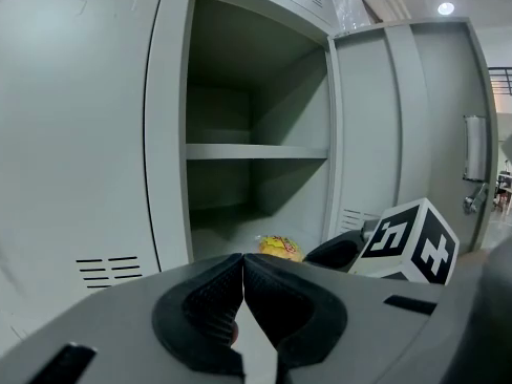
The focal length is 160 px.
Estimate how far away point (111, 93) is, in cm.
10.2
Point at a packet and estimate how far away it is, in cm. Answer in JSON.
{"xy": [278, 247], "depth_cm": 25.5}
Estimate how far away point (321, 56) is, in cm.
26.1
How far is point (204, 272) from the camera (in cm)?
7.9
